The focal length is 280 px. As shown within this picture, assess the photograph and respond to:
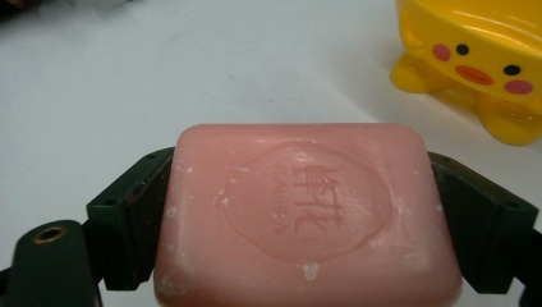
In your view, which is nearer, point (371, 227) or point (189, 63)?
point (371, 227)

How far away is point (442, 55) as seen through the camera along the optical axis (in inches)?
5.33

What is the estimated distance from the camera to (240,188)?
0.073 m

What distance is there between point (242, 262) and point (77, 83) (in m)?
0.214

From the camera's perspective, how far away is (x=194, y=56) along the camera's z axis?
212 mm

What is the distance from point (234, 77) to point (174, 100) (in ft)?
0.146

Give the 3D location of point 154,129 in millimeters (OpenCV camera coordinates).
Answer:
(-75, -15, 179)

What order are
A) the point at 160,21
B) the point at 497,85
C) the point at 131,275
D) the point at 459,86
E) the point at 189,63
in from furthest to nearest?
the point at 160,21 → the point at 189,63 → the point at 459,86 → the point at 497,85 → the point at 131,275

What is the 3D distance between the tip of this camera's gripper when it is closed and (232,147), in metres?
0.039

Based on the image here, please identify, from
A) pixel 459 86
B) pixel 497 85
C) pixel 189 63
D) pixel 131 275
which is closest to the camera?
pixel 131 275

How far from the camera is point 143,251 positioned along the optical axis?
0.227ft

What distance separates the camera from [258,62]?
203 millimetres

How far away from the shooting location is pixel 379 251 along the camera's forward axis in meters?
0.065

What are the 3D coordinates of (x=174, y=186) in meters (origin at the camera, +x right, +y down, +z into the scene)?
(-0.026, 0.009, 0.076)

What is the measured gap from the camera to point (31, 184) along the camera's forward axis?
16.5 centimetres

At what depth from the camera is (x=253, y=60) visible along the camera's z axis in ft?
0.671

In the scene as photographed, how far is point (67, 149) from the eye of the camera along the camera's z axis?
0.177 m

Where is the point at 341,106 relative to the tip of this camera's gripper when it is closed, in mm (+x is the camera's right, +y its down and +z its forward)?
(36, -36, 64)

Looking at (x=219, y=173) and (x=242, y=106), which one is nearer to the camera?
(x=219, y=173)

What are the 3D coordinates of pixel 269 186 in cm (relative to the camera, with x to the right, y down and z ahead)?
(0.0, 0.9, 7.3)

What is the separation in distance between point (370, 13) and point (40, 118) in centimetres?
25.8

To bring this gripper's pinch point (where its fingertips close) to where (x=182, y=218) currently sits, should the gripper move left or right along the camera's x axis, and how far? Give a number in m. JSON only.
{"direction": "left", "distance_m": 0.031}

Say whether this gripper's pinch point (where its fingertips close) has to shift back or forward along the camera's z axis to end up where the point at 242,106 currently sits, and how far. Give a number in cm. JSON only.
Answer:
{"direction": "forward", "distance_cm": 7.0}

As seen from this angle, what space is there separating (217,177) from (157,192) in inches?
0.68

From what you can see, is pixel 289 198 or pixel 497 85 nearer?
pixel 289 198
